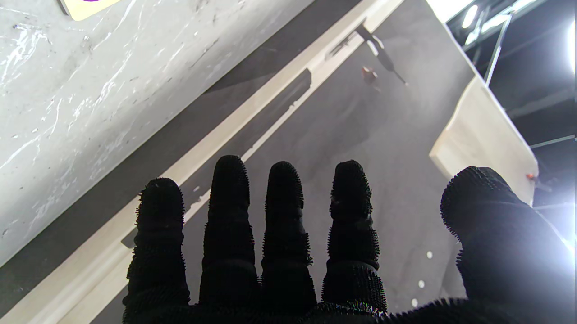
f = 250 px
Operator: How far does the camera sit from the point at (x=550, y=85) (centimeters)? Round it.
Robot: approx. 281 cm
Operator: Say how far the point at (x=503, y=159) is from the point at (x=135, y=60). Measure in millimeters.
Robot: approx. 1271 mm
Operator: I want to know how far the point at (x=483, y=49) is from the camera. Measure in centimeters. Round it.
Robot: approx. 311 cm
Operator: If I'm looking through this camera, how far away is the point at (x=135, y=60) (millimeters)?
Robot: approx. 273 mm
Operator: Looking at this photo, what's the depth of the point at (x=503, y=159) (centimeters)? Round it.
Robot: approx. 98 cm
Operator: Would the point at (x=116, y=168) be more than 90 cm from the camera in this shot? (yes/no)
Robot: no
